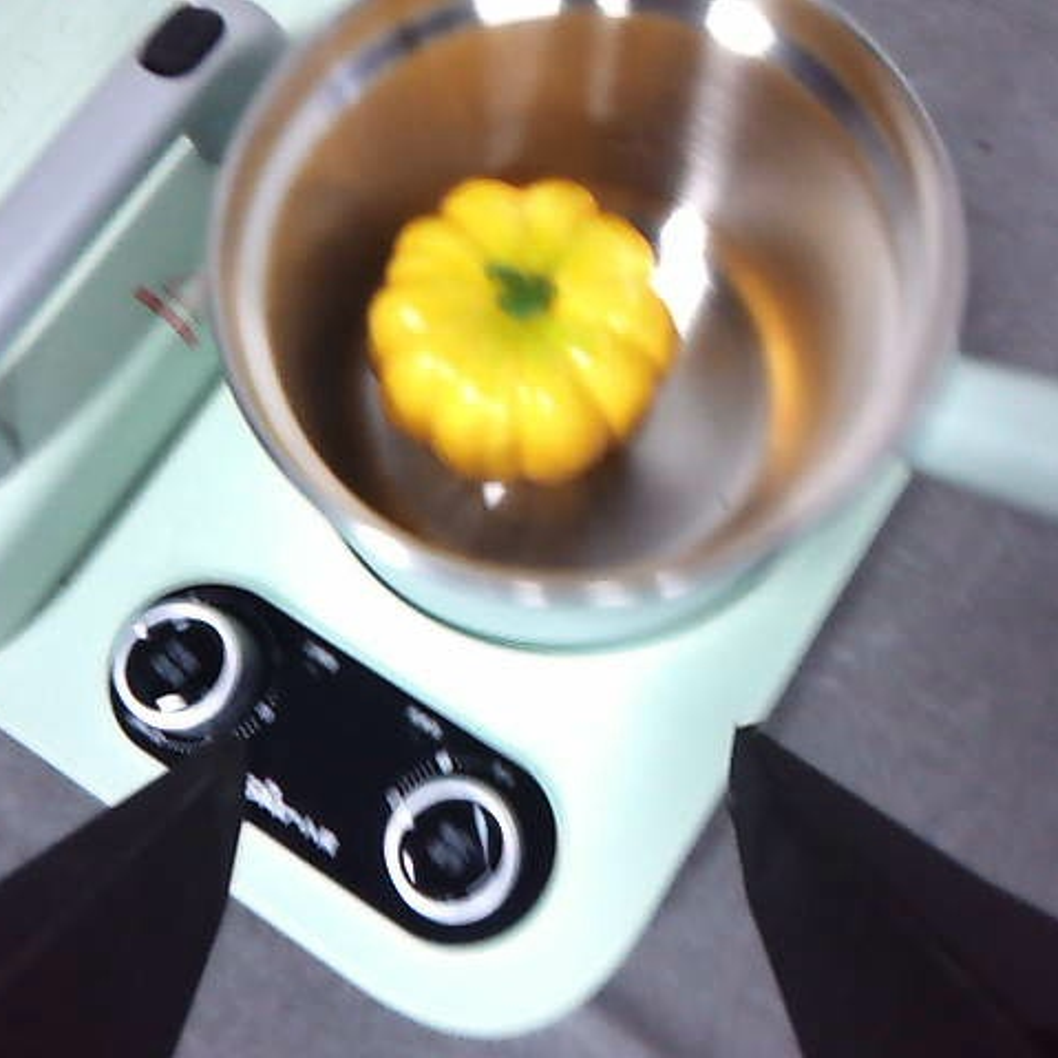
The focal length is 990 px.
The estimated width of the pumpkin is 7.7 centimeters.
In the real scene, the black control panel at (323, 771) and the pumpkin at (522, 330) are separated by 12.7 centimeters, point to point.
